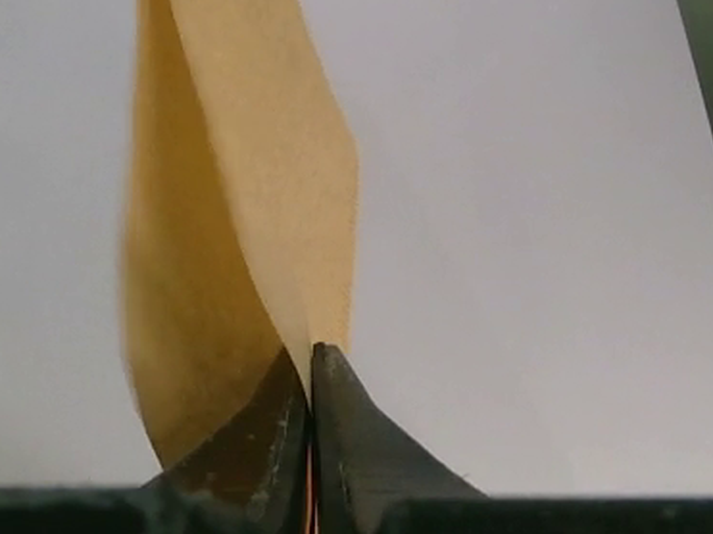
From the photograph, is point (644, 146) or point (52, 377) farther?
point (644, 146)

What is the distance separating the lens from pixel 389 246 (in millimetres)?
775

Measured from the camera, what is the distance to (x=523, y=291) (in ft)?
2.56

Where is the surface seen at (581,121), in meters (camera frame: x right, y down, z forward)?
(0.247, -0.160, 0.843)

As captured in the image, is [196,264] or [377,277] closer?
[196,264]

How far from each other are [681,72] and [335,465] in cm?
91.0

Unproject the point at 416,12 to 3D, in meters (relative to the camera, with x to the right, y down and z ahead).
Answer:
(0.066, -0.288, 0.853)

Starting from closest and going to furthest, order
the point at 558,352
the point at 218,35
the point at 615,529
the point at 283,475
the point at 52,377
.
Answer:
1. the point at 615,529
2. the point at 283,475
3. the point at 218,35
4. the point at 52,377
5. the point at 558,352

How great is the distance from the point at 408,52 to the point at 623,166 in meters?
0.27

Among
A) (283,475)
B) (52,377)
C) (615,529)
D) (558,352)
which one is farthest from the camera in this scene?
(558,352)

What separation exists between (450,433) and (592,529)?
0.72m

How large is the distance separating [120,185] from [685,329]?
0.60 meters

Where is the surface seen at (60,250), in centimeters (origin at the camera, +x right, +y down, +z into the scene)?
(-30.0, -1.7, 74.4)

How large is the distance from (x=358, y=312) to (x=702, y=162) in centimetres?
42.4

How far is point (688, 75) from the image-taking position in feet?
2.88

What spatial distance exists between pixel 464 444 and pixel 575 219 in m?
0.27

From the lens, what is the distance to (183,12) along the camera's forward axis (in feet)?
0.37

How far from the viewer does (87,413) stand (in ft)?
2.32

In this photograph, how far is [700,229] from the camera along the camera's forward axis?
82.7 cm

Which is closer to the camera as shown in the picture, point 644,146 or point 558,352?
point 558,352

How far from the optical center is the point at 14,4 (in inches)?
31.81

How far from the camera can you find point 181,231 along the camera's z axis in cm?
12.4

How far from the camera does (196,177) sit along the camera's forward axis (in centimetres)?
12.2
